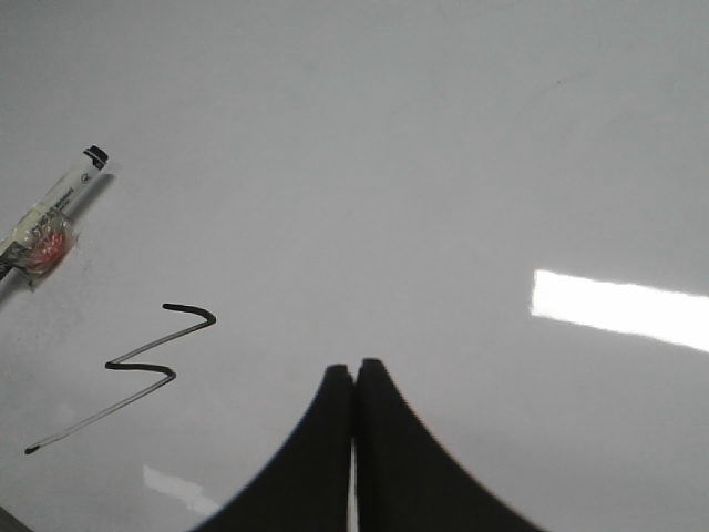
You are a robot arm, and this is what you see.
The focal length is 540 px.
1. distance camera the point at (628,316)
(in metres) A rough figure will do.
Maybe 0.23 metres.
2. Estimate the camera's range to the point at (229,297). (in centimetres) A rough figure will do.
I'd estimate 30 centimetres.
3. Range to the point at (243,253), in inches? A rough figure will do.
Roughly 12 inches.
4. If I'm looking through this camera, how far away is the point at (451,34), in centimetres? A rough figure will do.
Depth: 35 centimetres.
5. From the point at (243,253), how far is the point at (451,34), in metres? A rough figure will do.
Just about 0.19 metres.
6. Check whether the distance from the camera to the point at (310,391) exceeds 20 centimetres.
Yes.
